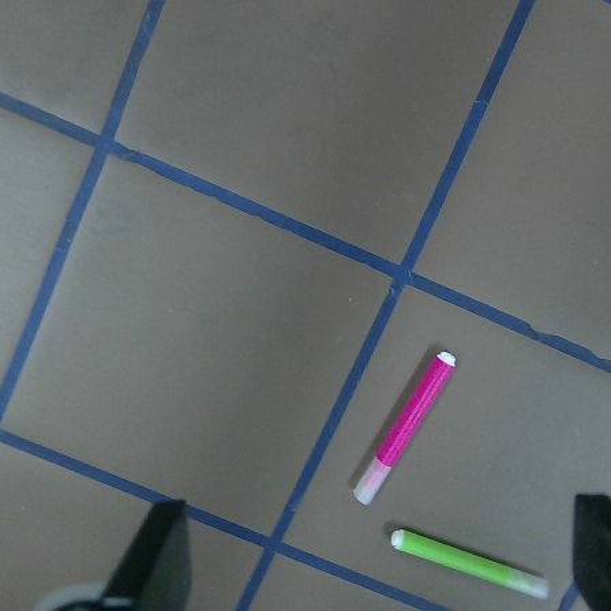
Estimate the camera's range to the pink pen near <438, 375>. Measure in m.
Approximately 0.477 m

Give the horizontal offset in the image from the fingertips to the pink pen near <438, 375>. Measure in m.
0.068 m to the right

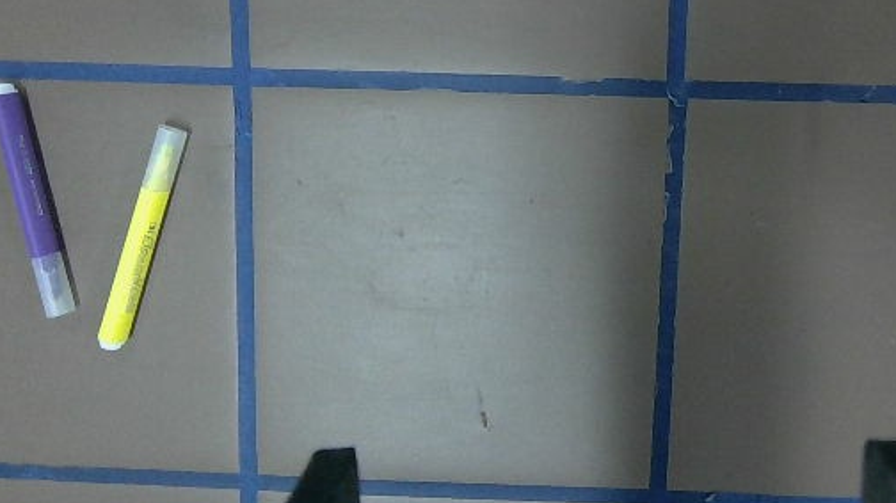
Estimate the camera's range to the pen near <168, 150>. Measure in m.
Approximately 0.458 m

Give the horizontal offset in the image from the fingertips to the pen near <168, 150>. Measure in m.
0.222 m to the left

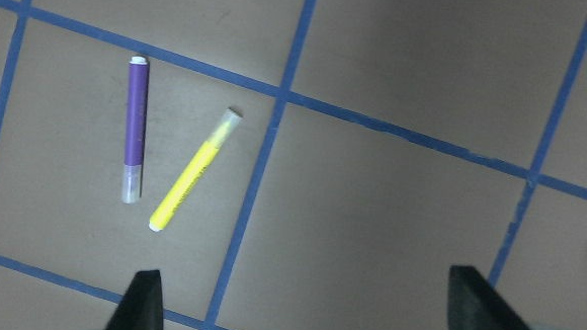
Estimate the camera's range to the pen near <210, 148>. Measure in m.
Approximately 0.445 m

Give the horizontal offset in the image from the fingertips to the pen near <210, 148>. Measure in m.
0.068 m to the left

